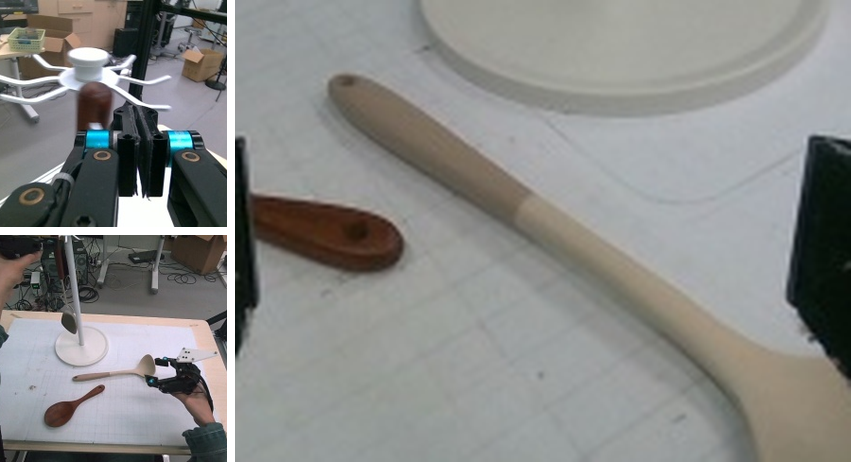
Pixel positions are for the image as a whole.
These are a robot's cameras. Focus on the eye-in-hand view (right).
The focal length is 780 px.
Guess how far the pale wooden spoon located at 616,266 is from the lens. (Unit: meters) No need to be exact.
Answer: 0.27 meters
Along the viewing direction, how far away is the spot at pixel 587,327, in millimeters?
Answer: 273 millimeters
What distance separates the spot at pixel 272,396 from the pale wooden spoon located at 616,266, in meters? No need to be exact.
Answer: 0.12 meters
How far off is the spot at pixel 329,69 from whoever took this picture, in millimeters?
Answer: 378 millimeters
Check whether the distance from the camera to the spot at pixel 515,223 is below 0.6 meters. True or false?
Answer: true
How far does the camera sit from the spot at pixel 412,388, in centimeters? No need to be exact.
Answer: 26 centimeters
